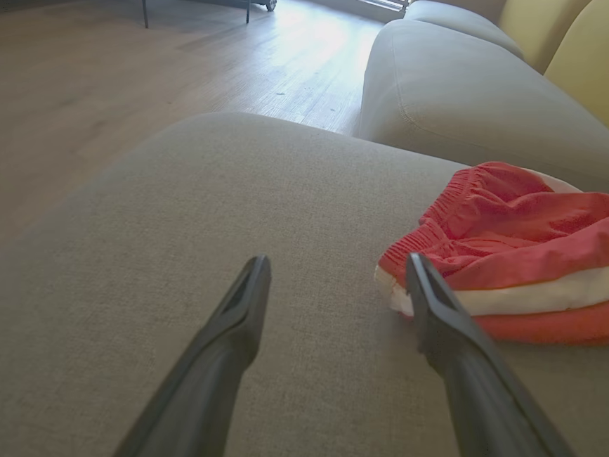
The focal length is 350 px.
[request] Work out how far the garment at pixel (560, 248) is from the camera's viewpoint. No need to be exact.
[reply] 21 centimetres
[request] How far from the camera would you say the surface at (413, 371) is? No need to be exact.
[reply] 19 centimetres
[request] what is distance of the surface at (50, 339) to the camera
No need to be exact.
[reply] 19 centimetres
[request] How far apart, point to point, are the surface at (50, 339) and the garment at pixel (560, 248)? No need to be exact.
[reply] 30 centimetres
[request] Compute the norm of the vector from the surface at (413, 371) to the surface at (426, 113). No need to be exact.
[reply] 50 centimetres
